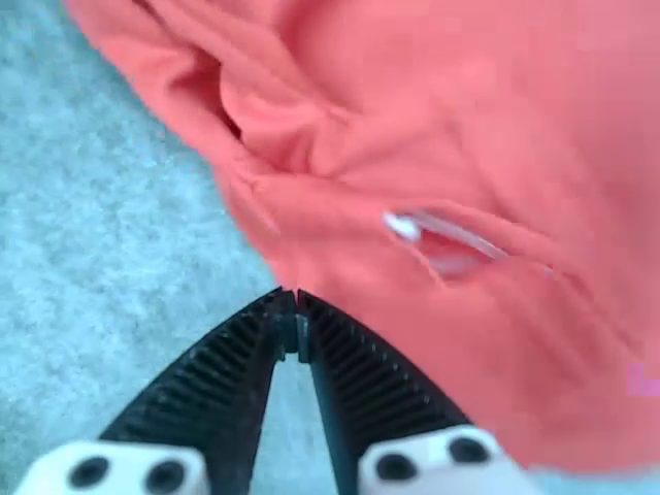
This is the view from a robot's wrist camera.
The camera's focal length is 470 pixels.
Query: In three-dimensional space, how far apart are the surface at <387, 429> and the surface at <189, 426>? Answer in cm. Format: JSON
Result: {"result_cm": 3.5}
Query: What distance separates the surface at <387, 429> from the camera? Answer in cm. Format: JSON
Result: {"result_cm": 8.5}
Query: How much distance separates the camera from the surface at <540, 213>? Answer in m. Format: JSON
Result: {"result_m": 0.146}
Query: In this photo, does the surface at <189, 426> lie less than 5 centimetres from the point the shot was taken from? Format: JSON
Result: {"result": false}
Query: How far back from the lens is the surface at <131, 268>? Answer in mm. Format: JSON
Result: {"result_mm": 158}
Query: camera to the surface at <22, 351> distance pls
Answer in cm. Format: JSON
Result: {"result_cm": 17.6}
